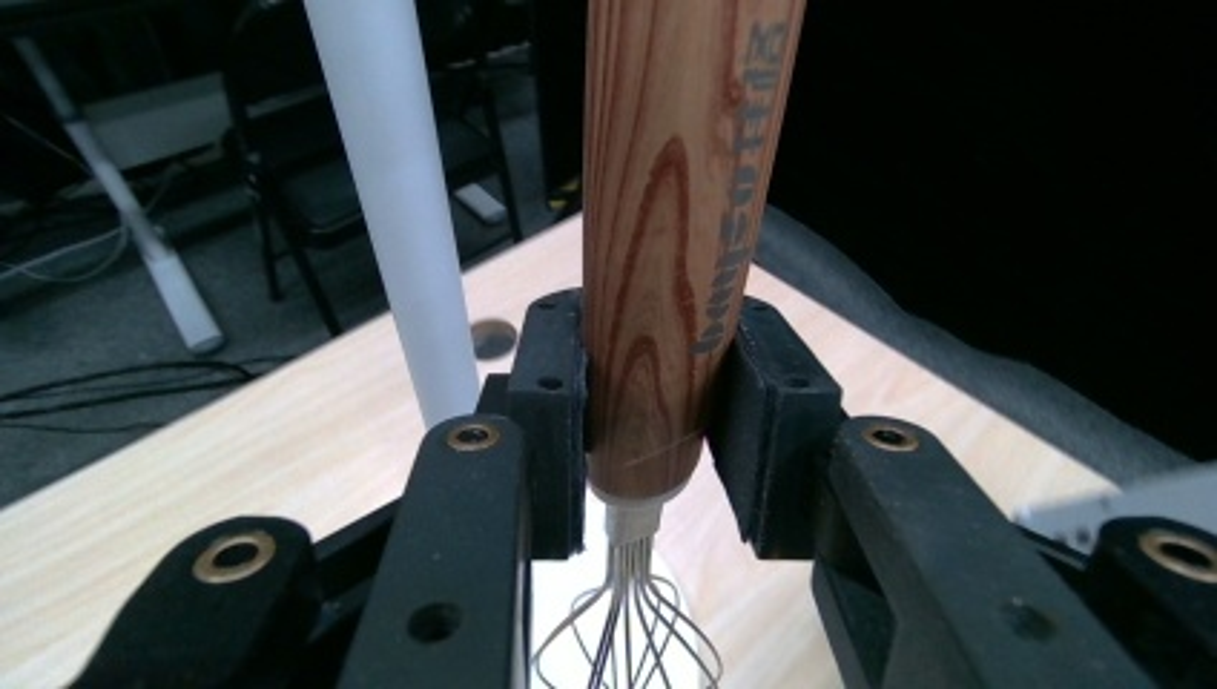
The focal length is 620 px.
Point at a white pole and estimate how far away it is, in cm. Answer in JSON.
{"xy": [437, 322], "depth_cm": 16.0}
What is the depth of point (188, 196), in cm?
174.9
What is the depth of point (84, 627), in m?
0.360
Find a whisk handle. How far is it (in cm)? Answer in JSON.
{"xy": [690, 58], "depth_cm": 6.6}
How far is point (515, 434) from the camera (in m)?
0.076
